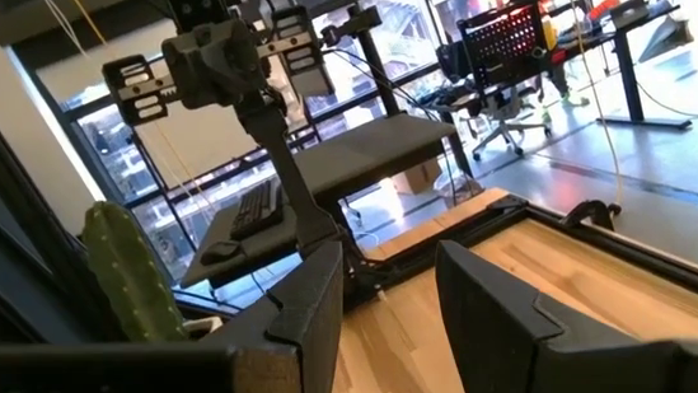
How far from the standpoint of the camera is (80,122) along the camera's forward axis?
3311 mm

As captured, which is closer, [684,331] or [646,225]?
[684,331]

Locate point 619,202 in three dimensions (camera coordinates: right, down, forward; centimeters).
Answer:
(149.1, 3.5, 221.5)

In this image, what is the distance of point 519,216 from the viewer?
77.1 centimetres

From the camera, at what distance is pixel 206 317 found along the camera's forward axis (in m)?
0.654

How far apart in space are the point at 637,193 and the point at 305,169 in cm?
197.5

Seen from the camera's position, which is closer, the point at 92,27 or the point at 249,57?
the point at 249,57

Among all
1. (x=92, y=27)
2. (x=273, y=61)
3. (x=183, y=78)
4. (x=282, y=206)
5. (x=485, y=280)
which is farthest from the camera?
(x=92, y=27)

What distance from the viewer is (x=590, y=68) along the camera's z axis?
133.12 inches

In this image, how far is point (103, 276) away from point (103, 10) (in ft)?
11.072

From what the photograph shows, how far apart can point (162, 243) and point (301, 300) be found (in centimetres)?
387.8

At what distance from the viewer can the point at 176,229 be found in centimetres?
354.4

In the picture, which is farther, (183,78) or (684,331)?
(684,331)

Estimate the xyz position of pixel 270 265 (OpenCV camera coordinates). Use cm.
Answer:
(-20.0, 17.4, 105.6)

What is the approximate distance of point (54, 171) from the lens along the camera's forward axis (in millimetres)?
3195

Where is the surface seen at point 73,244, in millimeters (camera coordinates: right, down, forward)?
(-426, 74, 639)

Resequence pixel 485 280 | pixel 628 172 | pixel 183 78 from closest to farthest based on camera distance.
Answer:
1. pixel 485 280
2. pixel 183 78
3. pixel 628 172

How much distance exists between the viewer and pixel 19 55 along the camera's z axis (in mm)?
3126

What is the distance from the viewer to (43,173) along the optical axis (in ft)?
10.421

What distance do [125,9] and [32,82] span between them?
2.996 ft

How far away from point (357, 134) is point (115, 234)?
1005mm

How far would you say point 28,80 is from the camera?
312.2 cm

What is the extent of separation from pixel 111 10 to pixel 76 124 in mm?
941
